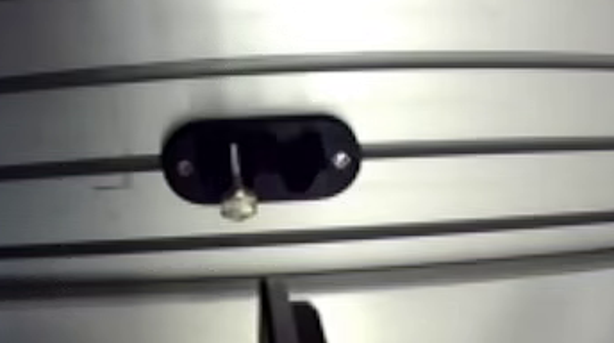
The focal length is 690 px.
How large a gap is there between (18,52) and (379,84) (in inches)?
7.36

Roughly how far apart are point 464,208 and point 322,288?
96 millimetres

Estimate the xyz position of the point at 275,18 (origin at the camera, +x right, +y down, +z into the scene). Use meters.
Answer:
(-0.015, -0.076, 0.336)

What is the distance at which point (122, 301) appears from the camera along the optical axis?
0.377 m

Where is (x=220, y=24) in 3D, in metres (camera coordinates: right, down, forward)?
(-0.042, -0.073, 0.334)

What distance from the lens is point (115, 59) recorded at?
0.332 metres

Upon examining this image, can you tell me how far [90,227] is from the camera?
36.7cm

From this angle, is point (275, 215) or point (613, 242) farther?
point (613, 242)

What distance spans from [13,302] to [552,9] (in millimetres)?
349

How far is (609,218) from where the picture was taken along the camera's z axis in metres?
0.414

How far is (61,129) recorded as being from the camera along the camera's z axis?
0.343 metres

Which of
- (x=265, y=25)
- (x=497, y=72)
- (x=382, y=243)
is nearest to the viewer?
(x=265, y=25)

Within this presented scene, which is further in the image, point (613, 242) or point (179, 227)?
point (613, 242)

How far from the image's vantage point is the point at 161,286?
38.6 cm

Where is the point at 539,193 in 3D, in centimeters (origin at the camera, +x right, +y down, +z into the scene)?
(14.1, 1.2, 39.6)

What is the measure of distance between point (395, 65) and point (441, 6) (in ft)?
0.132

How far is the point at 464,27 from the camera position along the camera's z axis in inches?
13.77

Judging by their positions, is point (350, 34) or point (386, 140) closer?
point (350, 34)

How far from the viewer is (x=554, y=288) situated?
16.17 inches

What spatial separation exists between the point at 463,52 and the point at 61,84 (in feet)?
0.698

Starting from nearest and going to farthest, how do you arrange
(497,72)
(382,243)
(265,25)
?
(265,25) < (497,72) < (382,243)

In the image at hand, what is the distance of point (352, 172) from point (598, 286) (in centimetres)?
19.1

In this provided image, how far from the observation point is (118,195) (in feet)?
1.189
